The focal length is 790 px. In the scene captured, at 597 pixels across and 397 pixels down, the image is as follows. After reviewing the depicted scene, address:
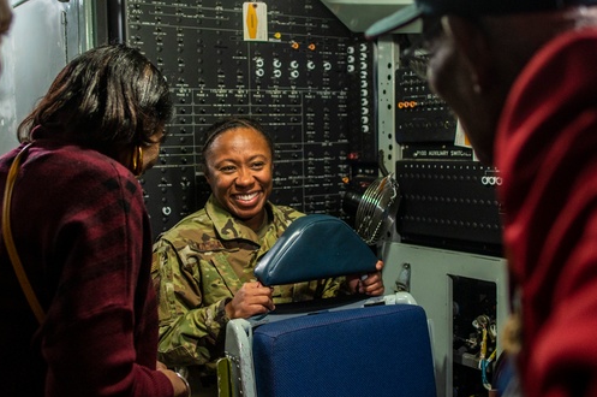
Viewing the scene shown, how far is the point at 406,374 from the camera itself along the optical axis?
2.54 metres

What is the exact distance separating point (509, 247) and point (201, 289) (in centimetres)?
243

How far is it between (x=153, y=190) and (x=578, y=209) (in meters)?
2.79

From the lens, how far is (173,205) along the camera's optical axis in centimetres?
333

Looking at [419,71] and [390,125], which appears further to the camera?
[390,125]

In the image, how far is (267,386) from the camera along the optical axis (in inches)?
90.1

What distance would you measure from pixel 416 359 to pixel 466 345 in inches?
32.1

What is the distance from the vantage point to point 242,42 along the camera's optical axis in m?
3.52

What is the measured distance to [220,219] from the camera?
314cm

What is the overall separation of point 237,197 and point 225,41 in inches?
28.6

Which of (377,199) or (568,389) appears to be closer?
(568,389)

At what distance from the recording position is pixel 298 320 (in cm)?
243

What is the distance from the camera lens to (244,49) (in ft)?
11.6

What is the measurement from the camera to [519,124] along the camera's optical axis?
718 mm

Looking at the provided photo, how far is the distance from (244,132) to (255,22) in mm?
574

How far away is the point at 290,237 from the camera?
2583 mm

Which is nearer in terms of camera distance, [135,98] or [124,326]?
[124,326]

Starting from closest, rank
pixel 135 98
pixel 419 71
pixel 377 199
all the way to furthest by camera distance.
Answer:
pixel 419 71 → pixel 135 98 → pixel 377 199

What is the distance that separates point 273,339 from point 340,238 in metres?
0.48

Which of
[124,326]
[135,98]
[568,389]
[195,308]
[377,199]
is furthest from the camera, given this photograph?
[377,199]

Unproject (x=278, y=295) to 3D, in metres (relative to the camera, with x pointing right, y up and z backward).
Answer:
(-0.08, -0.38, -3.04)

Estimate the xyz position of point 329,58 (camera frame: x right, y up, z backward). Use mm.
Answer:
(145, 665, -3824)

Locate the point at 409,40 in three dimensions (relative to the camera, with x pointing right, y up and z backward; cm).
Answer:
(50, 71, -366)
